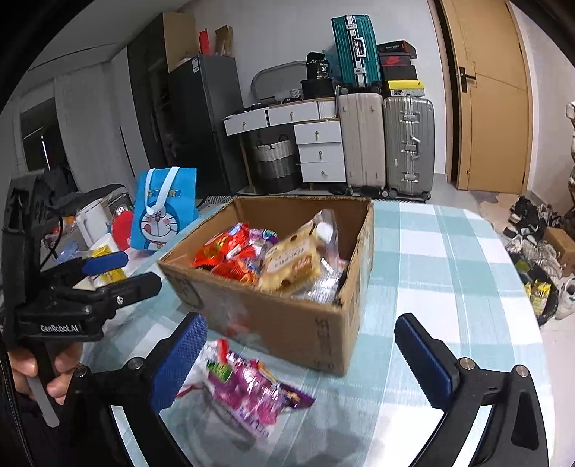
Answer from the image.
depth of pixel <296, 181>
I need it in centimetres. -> ~198.2 cm
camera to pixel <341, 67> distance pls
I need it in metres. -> ~1.287 m
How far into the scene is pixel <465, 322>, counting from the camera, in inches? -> ~7.2 in
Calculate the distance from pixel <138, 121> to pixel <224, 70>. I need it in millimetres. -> ~1273 mm
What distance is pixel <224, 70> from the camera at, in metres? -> ~1.746 m
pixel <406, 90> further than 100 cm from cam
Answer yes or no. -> yes
